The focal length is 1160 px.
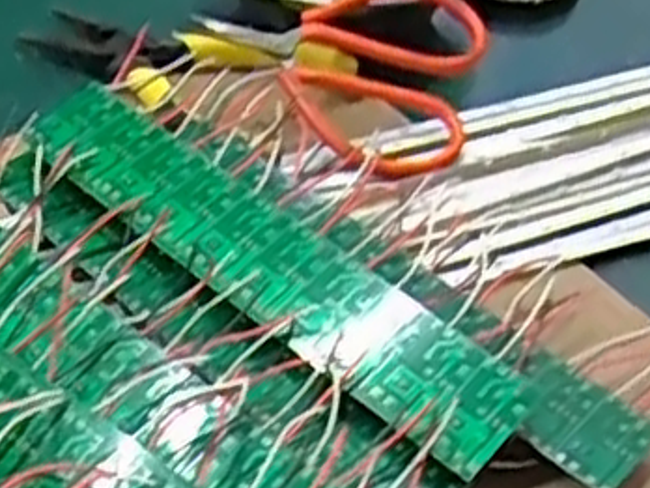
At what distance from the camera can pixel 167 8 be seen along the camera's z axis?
55.3 cm

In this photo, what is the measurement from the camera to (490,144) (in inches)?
18.66

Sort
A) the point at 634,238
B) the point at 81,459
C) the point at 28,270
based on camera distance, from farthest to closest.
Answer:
1. the point at 634,238
2. the point at 28,270
3. the point at 81,459

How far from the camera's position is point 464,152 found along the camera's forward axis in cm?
47.4

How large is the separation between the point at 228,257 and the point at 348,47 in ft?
0.43

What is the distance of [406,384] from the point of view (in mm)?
365

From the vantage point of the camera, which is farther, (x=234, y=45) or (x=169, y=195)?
(x=234, y=45)

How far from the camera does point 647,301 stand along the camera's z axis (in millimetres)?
438

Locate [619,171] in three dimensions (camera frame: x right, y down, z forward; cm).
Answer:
(11.5, -2.8, 46.9)

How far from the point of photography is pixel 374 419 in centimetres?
36.2

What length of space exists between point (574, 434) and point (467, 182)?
0.412 ft

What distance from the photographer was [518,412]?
0.36m

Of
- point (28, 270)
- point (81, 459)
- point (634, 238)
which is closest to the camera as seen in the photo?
point (81, 459)

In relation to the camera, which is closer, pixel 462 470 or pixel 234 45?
pixel 462 470

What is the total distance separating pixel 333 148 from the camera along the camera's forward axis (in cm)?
45.8

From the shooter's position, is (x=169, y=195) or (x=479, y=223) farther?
(x=479, y=223)

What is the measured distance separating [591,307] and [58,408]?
0.652ft

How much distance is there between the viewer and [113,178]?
1.352 ft

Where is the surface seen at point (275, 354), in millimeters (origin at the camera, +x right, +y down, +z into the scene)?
(-16, 36, 377)

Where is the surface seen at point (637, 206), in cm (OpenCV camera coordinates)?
(12.0, -1.4, 45.7)

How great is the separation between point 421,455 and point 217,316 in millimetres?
85

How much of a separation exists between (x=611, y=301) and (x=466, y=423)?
0.335 feet
